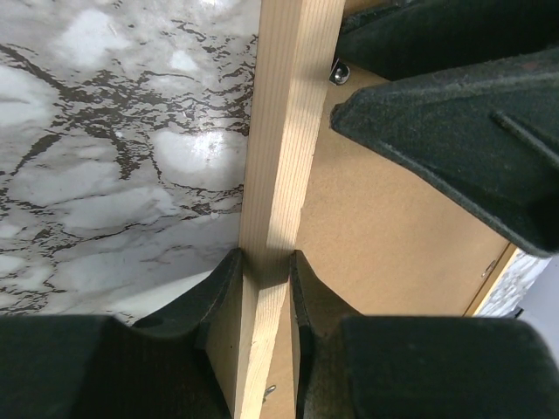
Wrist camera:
Camera-to-point at column 76, row 210 range? Answer in a sentence.
Answer: I'd say 103 mm.
Measure the straight-line distance from the point at column 474, row 137 to the point at column 544, row 139. Tell me briefly.
Answer: 17 mm or so.
distance camera the point at column 474, row 137
Answer in a sentence.
Answer: Its depth is about 81 mm.
How far into the scene is the point at column 100, row 307, counting from the camera? Tell me briefly.
Answer: 126 mm from the camera.
For this image, determine the depth of the point at column 257, row 113. Tell me briefly.
Answer: Depth: 115 mm.
The point at column 266, row 174 — depth? Tell me briefly.
Answer: Looks like 121 mm.
